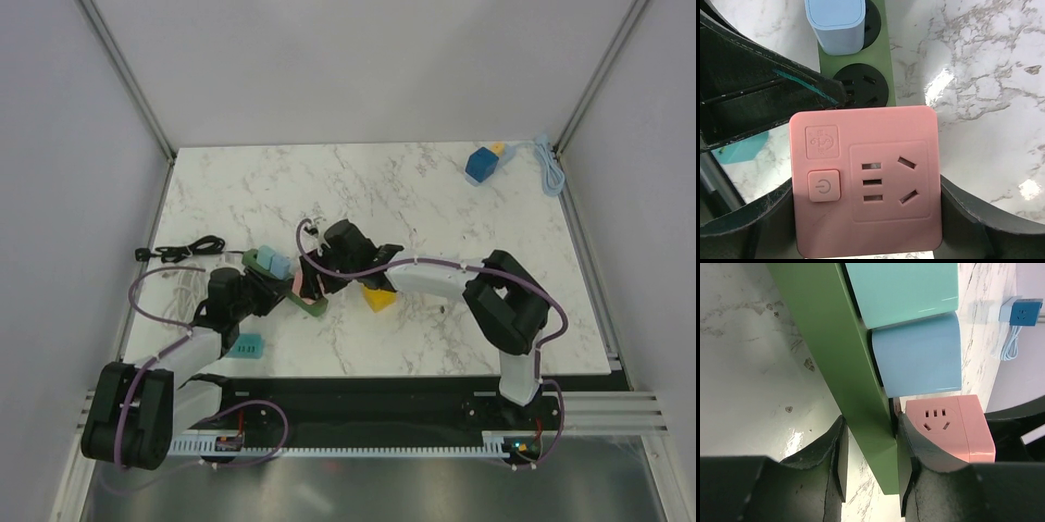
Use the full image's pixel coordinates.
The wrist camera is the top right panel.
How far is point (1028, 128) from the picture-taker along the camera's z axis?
168 millimetres

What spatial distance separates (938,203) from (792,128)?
6.5 cm

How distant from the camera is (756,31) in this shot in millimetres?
270

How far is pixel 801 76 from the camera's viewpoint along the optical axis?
0.488 ft

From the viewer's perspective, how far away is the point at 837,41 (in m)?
0.150

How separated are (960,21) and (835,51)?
0.297ft

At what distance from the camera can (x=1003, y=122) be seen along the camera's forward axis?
0.174 m

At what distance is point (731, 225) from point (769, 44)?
23.1 cm

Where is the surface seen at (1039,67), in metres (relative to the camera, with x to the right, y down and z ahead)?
(0.104, -0.039, 0.163)

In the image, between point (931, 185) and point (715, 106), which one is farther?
point (715, 106)

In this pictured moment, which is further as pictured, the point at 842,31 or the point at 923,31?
the point at 923,31

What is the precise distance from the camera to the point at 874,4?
0.173 m

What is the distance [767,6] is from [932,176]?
247mm

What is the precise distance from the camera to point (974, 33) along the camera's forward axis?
17.9cm

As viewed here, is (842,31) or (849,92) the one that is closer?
(842,31)

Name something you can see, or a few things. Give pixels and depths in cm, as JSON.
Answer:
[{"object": "pink plug", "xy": [866, 176], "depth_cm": 10.2}]

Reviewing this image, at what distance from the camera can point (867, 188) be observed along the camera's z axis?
102 millimetres

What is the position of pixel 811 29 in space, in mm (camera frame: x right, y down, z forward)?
(-55, -90, 239)
